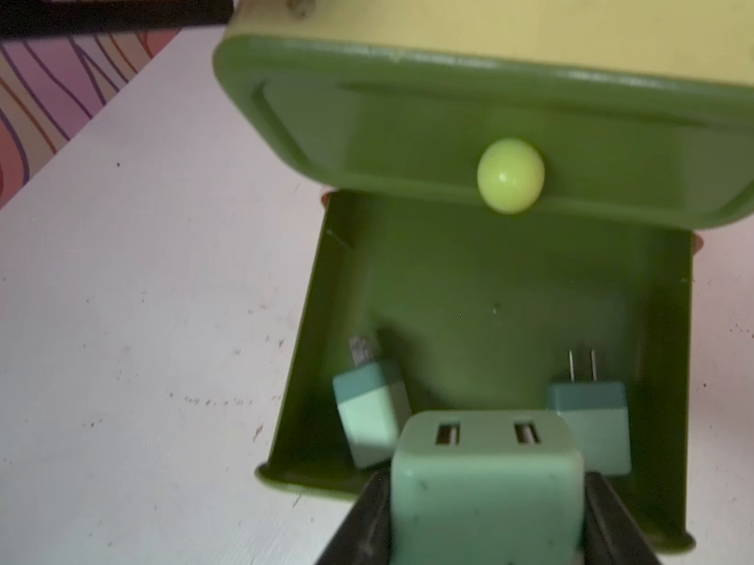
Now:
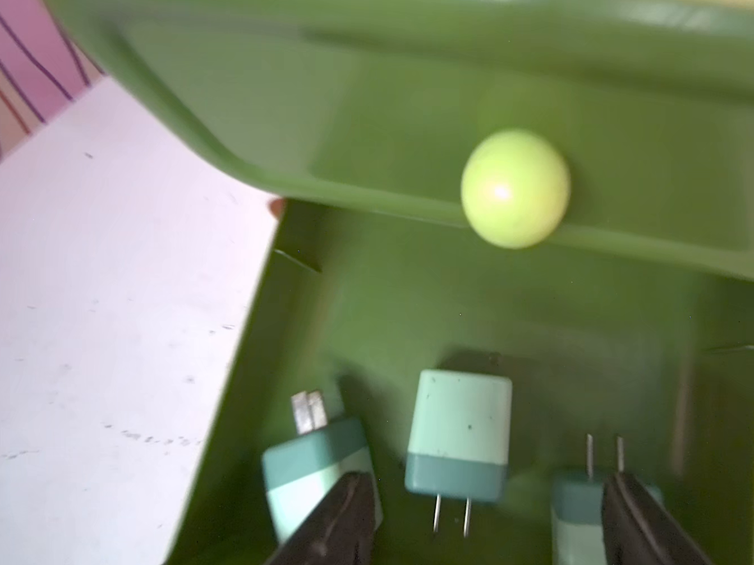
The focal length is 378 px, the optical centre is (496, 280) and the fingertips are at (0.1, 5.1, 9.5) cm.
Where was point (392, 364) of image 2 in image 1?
[419, 317]
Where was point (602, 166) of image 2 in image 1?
[567, 158]
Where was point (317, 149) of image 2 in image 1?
[373, 155]
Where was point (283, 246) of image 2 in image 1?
[331, 227]
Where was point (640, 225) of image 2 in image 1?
[596, 191]
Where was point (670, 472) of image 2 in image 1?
[632, 376]
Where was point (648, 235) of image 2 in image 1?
[602, 199]
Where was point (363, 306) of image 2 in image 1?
[393, 273]
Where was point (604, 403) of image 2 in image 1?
[581, 328]
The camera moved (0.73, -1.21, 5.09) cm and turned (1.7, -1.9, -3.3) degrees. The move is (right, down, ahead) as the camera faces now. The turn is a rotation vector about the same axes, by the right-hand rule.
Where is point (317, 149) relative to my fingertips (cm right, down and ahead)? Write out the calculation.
Match in image 1: (373, 155)
Lens distortion: small
Corrected for the turn = (373, 155) rotated by (-1.7, 1.9, 3.3) degrees = (395, 162)
Parallax in x = 395 - 317 = 78 px
Pixels from centre = 395 - 496 = -101 px
Depth = (focal length * move right - pixels from centre * move ahead) / parallax = (378 * 0.73 - (-101) * 5.09) / 78 = (275.94 - (-514.09)) / 78 = 790.03 / 78 = 10.1 cm
Right of the camera ≈ -4.8 cm
Down from the camera ≈ -3.3 cm
From the fingertips = (right, down, depth) - fingertips = (-4.8, -3.3, 10.1) - (0.1, 5.1, 9.5) = (-4.9, -8.4, 0.6) cm
Between the fingers? no
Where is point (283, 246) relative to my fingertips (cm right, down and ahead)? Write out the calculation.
Match in image 1: (331, 227)
Lens distortion: small
Corrected for the turn = (331, 227) rotated by (-1.7, 1.9, 3.3) degrees = (349, 230)
Parallax in x = 349 - 283 = 66 px
Pixels from centre = 349 - 496 = -147 px
Depth = (focal length * move right - pixels from centre * move ahead) / parallax = (378 * 0.73 - (-147) * 5.09) / 66 = (275.94 - (-748.23)) / 66 = 1024.17 / 66 = 15.5 cm
Right of the camera = (x - centre x) * depth / focal length = (283 - 496) * 15.5 / 378 = -8.7 cm
Down from the camera = (y - centre y) * depth / focal length = (246 - 280) * 15.5 / 378 = -1.4 cm
From the fingertips = (right, down, depth) - fingertips = (-8.7, -1.4, 15.5) - (0.1, 5.1, 9.5) = (-8.8, -6.5, 6.0) cm
Between the fingers? no
